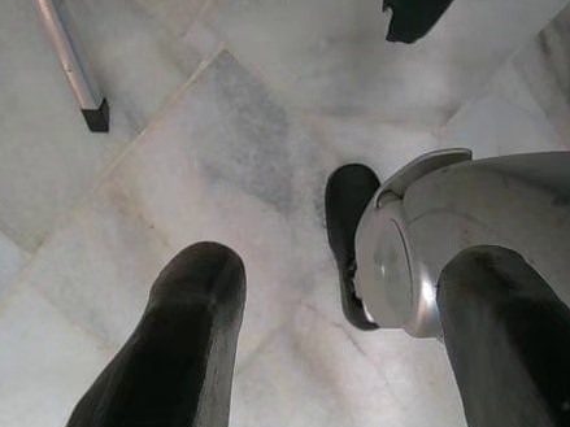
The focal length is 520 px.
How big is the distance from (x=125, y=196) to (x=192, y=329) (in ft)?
1.788

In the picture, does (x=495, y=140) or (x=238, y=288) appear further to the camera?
(x=495, y=140)

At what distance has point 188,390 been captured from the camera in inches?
2.39

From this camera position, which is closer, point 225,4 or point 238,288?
point 238,288

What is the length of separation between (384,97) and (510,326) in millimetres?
528

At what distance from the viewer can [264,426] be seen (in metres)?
0.597

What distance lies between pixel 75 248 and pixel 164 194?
119 mm

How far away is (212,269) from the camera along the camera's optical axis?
91mm

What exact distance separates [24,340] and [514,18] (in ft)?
2.171

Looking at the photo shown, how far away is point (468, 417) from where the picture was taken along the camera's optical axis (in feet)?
0.294

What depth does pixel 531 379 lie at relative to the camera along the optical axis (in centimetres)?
6.6

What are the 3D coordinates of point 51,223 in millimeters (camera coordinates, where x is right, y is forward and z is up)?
(-264, 592, -12)

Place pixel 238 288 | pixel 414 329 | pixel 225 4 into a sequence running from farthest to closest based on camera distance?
pixel 225 4, pixel 414 329, pixel 238 288

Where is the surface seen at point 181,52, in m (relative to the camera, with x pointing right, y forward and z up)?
(-0.113, 0.576, 0.172)

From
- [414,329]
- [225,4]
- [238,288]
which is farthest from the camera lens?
[225,4]

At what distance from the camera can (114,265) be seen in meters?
0.594

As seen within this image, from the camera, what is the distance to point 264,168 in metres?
0.584

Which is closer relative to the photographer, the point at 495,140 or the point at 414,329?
the point at 414,329

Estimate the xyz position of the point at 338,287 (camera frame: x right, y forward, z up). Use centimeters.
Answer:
(5.9, 58.9, -8.5)

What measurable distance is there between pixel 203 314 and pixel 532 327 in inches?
1.85

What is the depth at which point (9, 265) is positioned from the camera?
23.48 inches

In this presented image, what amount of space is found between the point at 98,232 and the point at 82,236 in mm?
19

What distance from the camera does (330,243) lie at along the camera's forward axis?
58.4cm
